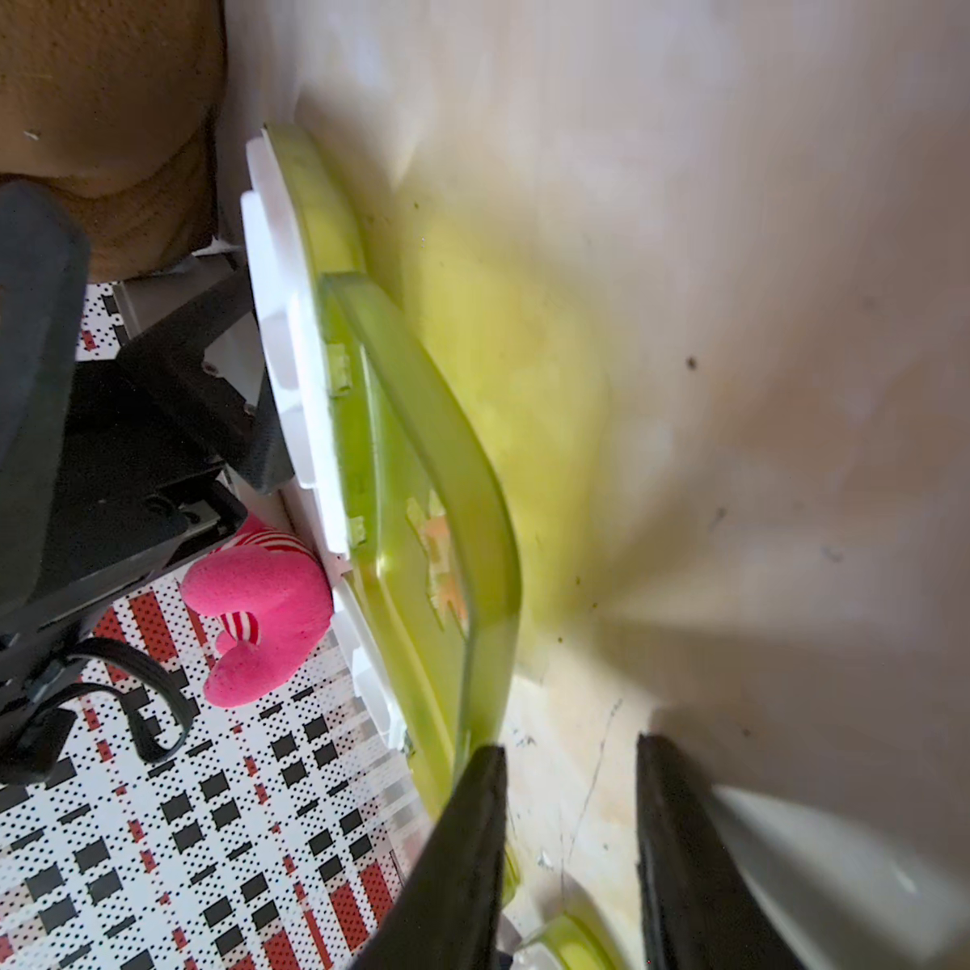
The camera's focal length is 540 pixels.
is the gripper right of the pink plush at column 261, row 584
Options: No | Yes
Yes
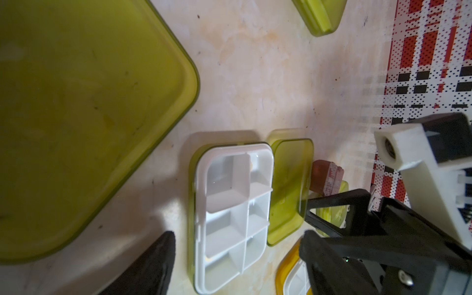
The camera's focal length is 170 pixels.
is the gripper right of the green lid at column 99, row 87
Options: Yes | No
Yes
